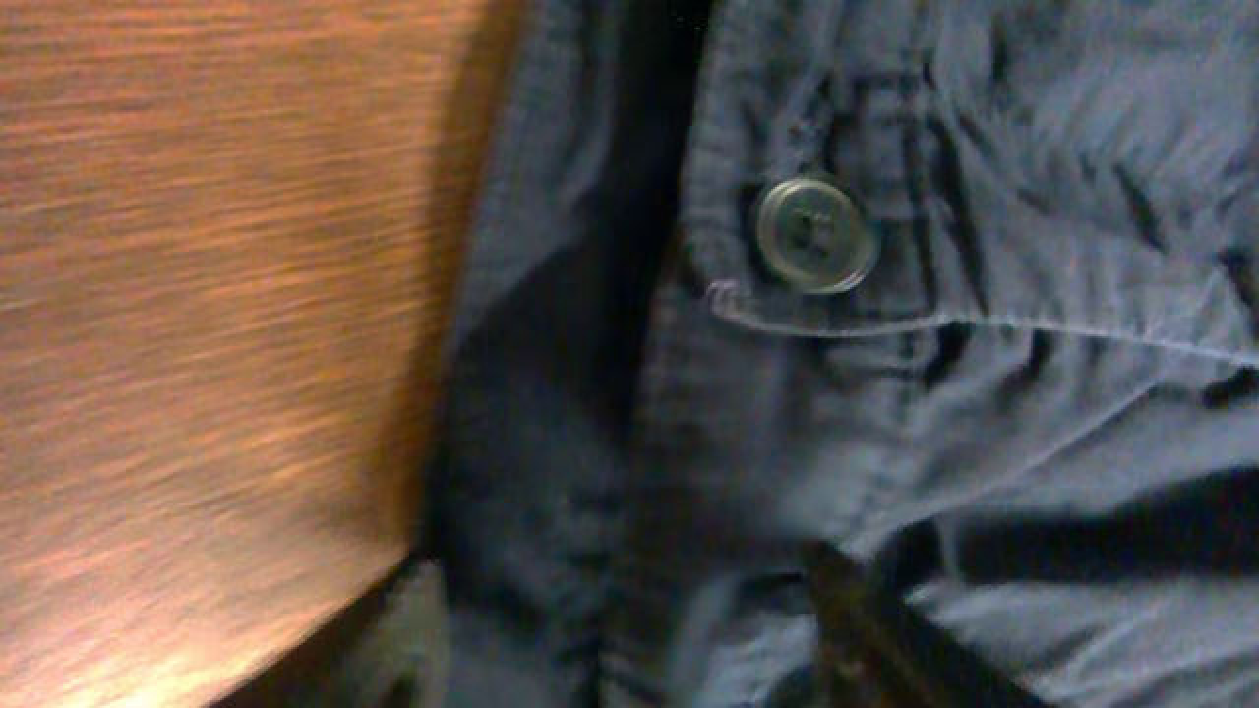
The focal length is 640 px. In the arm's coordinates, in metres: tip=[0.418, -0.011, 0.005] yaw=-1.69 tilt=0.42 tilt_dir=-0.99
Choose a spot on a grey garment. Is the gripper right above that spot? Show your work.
Grey garment: pixel (976, 419)
Going straight down, the gripper lands at: (597, 539)
Offset right in the picture ~ 0.086 m
Offset up in the picture ~ 0.013 m
Picture right, in the arm's axes = (cos(yaw), sin(yaw)) = (cos(-1.69), sin(-1.69)) = (-0.119, -0.993)
Picture up, in the arm's axes = (-sin(yaw), cos(yaw)) = (0.993, -0.119)
Move = offset right * picture right + offset up * picture up = 0.086 * (-0.119, -0.993) + 0.013 * (0.993, -0.119) = (0.003, -0.087) m
Goal = tip + move = (0.418, -0.011) + (0.003, -0.087) = (0.421, -0.098) m
Distance to move = sqrt(0.003**2 + (-0.087)**2) = 0.087 m
Lined up (within 0.02 m)? 0.087 >= 0.02, so no
